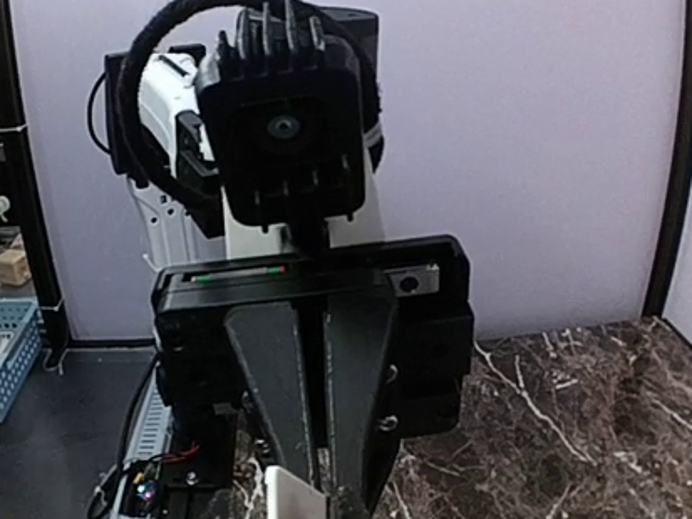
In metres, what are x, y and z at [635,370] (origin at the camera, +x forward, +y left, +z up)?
(0.779, -0.435, -0.170)

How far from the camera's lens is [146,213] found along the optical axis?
51.9 cm

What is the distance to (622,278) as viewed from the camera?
36.71 inches

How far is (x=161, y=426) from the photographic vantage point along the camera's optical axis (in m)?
0.685

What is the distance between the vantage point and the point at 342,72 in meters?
0.115

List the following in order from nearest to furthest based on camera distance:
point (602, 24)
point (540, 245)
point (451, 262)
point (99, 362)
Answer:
1. point (451, 262)
2. point (602, 24)
3. point (99, 362)
4. point (540, 245)

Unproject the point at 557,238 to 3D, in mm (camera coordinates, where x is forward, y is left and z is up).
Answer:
(876, -337, 30)

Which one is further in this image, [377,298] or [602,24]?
[602,24]

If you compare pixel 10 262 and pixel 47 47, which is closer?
pixel 47 47

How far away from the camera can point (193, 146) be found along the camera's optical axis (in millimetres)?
293

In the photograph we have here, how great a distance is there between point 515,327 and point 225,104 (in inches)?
35.04

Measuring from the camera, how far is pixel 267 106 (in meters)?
0.118

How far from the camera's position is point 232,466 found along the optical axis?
63.1cm

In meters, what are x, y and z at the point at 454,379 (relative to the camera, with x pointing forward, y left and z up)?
(0.191, -0.037, -0.041)

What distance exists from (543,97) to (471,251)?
254 mm

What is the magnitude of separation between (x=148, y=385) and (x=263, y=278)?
662 mm

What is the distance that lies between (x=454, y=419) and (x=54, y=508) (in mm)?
548

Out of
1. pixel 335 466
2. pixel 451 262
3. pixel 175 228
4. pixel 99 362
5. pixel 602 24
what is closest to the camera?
pixel 335 466

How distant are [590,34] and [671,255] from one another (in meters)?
0.410

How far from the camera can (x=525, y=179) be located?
825 millimetres

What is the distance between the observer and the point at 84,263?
790mm

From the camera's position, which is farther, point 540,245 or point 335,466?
point 540,245
